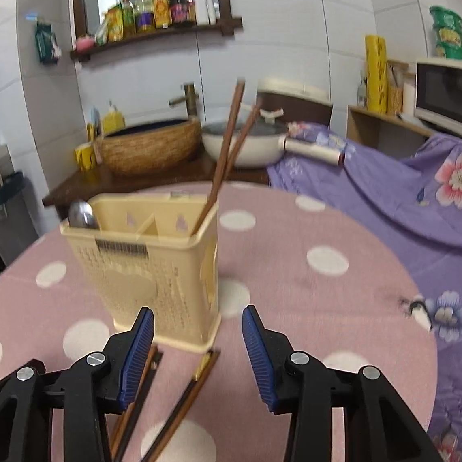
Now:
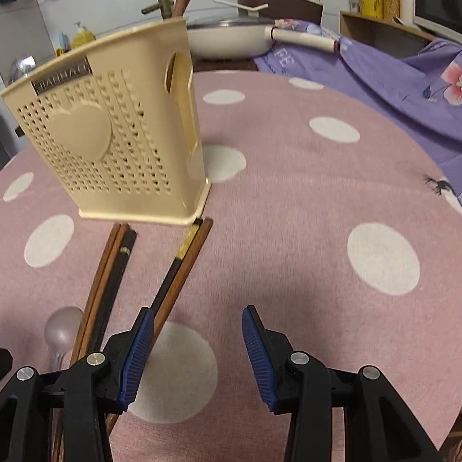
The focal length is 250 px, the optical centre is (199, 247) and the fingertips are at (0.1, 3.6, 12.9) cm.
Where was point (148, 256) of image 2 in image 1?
[171, 372]
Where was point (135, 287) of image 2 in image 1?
[161, 394]
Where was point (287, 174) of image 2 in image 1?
[281, 311]
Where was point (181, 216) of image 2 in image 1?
[198, 344]
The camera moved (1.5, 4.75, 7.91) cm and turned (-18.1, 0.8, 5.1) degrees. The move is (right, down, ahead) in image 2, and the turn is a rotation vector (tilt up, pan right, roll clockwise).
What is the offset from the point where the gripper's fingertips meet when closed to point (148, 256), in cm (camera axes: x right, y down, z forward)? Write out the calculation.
Same point in image 1: (171, 372)
Lens distortion: too large to triangulate
Estimated depth ≈ 19.5 cm
Right of the camera = (x - centre x) * depth / focal length = (148 - 199) * 19.5 / 250 = -4.0 cm
Down from the camera = (y - centre y) * depth / focal length = (256 - 247) * 19.5 / 250 = 0.7 cm
From the fingertips = (right, down, depth) - fingertips = (-4.0, 0.7, 19.5) - (0.1, 3.6, 12.9) = (-4.1, -2.9, 6.6) cm
Between the fingers? no
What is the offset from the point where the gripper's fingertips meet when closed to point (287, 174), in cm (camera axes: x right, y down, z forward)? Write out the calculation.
Same point in image 1: (281, 311)
Lens distortion: too large to triangulate
Estimated depth ≈ 22.5 cm
Right of the camera ≈ 8.6 cm
Down from the camera ≈ -7.2 cm
From the fingertips = (right, down, depth) - fingertips = (8.6, -7.2, 22.5) - (0.1, 3.6, 12.9) = (8.5, -10.8, 9.6) cm
Between the fingers? no
